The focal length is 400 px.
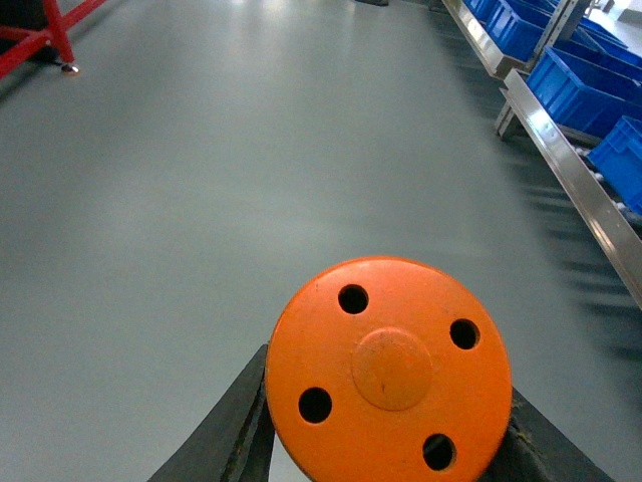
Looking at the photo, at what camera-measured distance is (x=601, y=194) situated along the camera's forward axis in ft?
4.266

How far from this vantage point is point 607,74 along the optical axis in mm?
1782

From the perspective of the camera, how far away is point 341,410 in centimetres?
7.0

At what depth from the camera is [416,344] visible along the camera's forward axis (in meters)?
0.073

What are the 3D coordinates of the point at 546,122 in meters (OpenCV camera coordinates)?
(0.895, -0.528, 1.619)

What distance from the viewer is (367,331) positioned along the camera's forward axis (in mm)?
73

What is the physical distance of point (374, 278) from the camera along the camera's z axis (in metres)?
0.076

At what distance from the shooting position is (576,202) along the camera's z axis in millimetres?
1388

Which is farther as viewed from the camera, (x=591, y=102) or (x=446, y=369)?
(x=591, y=102)

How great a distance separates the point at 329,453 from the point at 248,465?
0.014 meters

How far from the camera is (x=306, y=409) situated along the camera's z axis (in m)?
0.072

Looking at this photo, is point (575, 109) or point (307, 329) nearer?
point (307, 329)

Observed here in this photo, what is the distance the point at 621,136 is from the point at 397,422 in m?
1.704

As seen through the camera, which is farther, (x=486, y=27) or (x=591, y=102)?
(x=486, y=27)

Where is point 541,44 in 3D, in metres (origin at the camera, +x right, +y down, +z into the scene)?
(1.049, -1.010, 1.937)

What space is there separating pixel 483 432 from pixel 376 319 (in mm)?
26

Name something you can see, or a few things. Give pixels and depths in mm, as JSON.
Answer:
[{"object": "orange cap", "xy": [390, 367], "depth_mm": 71}]

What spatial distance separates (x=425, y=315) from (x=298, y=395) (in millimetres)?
27
